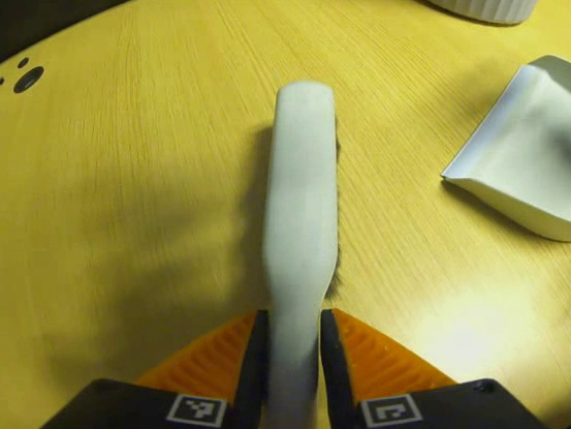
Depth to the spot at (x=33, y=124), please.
0.261 m.

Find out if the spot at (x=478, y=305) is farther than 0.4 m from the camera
no

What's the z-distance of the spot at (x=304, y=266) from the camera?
Maybe 0.124 m.

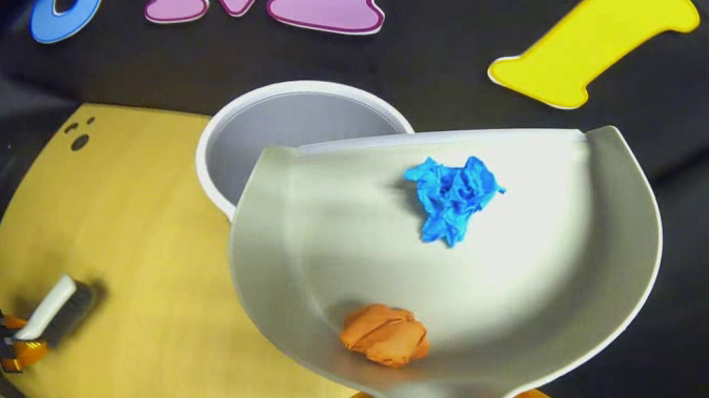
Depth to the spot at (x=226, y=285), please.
0.484 m.

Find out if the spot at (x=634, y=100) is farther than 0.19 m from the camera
yes

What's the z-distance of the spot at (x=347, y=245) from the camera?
Maybe 0.183 m.

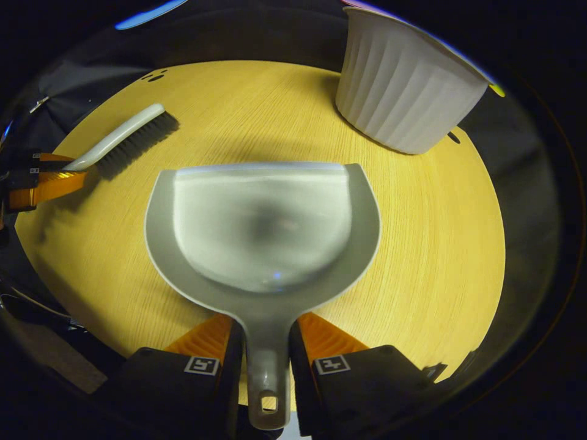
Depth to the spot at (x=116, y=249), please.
0.163 m.

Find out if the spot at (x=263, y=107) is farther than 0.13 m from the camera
yes

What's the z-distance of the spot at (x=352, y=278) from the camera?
Maybe 0.137 m.

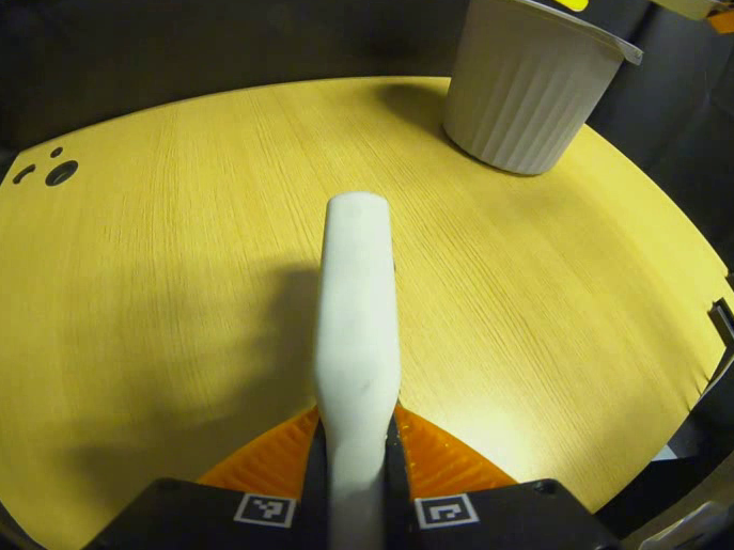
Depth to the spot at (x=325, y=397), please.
0.120 m.

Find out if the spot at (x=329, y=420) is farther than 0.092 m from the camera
yes

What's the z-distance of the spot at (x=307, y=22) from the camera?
Maybe 0.334 m.

